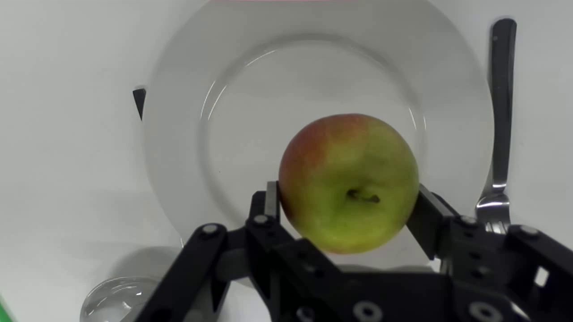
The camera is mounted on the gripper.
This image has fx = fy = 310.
Input: Moving the plate at [177, 134] away from the photo's centre by pulling: which side is the puller on, right or left? Format: JSON
Output: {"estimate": "left"}
Input: Which half of a mirrored copy of this photo contains the part of the plate at [177, 134], left or right? Format: JSON
Output: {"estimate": "right"}
